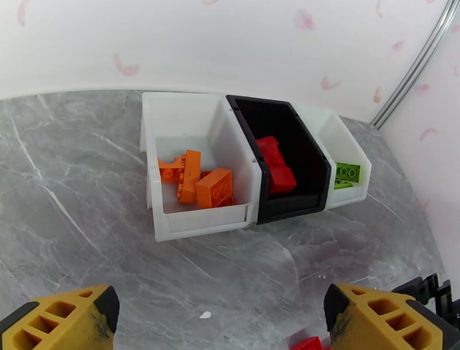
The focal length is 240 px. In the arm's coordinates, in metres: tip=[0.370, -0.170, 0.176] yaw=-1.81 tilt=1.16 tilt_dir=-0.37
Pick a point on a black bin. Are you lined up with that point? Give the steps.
Black bin: pixel (291, 204)
Spot straight below the gripper: (176, 322)
Offset right in the image ≈ 0.129 m
Offset up in the image ≈ 0.146 m
Image right, in the arm's axes = (cos(yaw), sin(yaw)) = (cos(-1.81), sin(-1.81)) = (-0.237, -0.972)
Image up, in the arm's axes = (-sin(yaw), cos(yaw)) = (0.972, -0.237)
Move = offset right * image right + offset up * image up = 0.129 * (-0.237, -0.972) + 0.146 * (0.972, -0.237) = (0.111, -0.160) m
Target = tip + move = (0.370, -0.170) + (0.111, -0.160) = (0.481, -0.330) m
Length of the move = sqrt(0.111^2 + (-0.160)^2) = 0.195 m
Lined up (within 0.02 m)? 0.195 >= 0.02, so no
